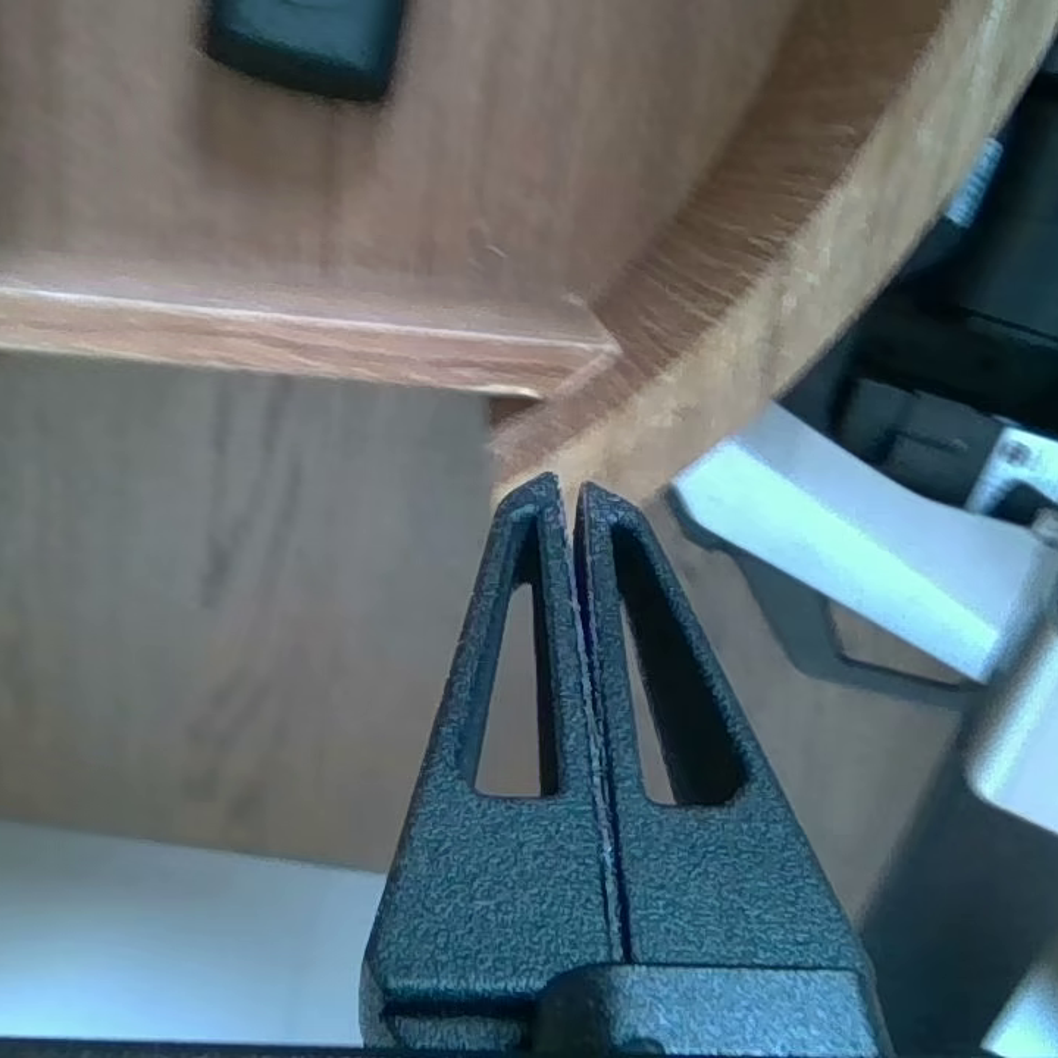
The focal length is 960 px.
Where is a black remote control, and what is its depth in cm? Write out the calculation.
Position in the image: (316, 46)
Opposite edges: (206, 50), (396, 50)
Size in the image = 396 − 206 = 190 px
Actual size ≈ 4.7 cm
Distance from the camera = focal length × actual size / size in the image = 960 × 4.7 / 190 = 23.7 cm
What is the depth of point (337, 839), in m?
1.021
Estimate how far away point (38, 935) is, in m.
0.900
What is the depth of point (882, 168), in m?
0.170
